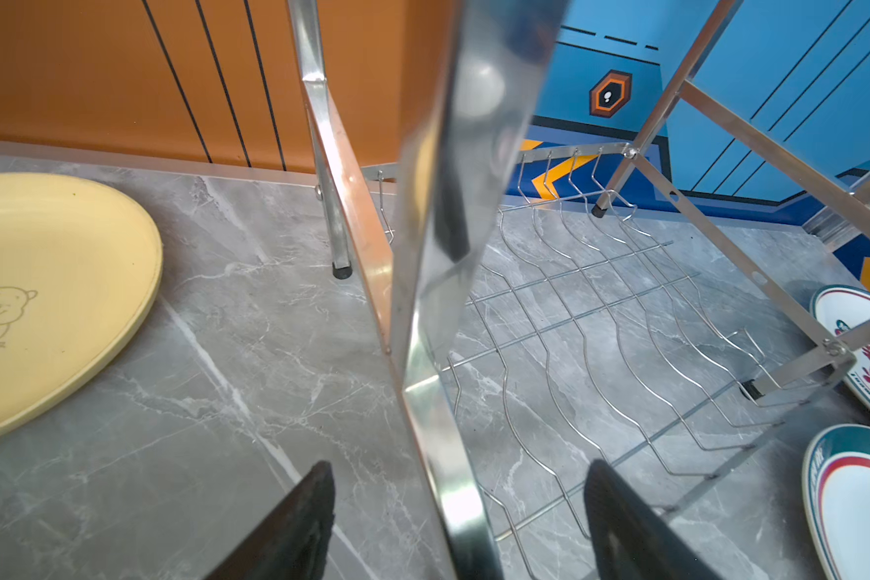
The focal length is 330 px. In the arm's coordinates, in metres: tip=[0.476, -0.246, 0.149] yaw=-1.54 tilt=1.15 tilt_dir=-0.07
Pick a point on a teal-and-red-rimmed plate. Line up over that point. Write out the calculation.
Teal-and-red-rimmed plate: at (850, 507)
Going straight down, the gripper lands at: (459, 482)
Offset right in the picture ≈ 0.330 m
Offset up in the picture ≈ 0.015 m (as if seen from straight overhead; perspective puts the point's pixel below the landing spot)
Picture right, in the arm's axes = (cos(yaw), sin(yaw)) = (cos(-1.54), sin(-1.54)) = (0.031, -1.000)
Picture up, in the arm's axes = (-sin(yaw), cos(yaw)) = (1.000, 0.031)
Move = offset right · picture right + offset up · picture up = 0.330 · (0.031, -1.000) + 0.015 · (1.000, 0.031) = (0.025, -0.330) m
Goal = tip + move = (0.476, -0.246) + (0.025, -0.330) = (0.501, -0.576) m
Distance to move = √(0.025² + (-0.330)²) = 0.331 m
Lined up to begin with (within 0.02 m)? 0.331 ≥ 0.02, so no
